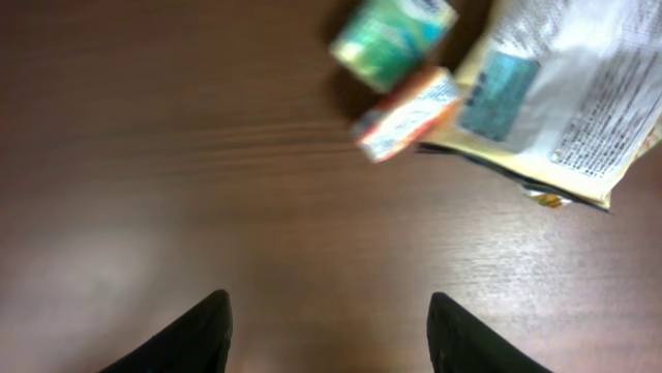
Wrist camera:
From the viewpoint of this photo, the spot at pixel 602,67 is twenty-one centimetres away.
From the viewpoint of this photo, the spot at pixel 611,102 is twenty-one centimetres away.
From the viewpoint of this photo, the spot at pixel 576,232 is thirty centimetres away.
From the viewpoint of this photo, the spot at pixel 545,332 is thirty-four centimetres away.
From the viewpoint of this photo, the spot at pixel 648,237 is thirty centimetres away.
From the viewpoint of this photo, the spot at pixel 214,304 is eight centimetres away.
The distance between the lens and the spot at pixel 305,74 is twenty-eight centimetres.
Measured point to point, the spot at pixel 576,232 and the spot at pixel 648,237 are six centimetres apart.
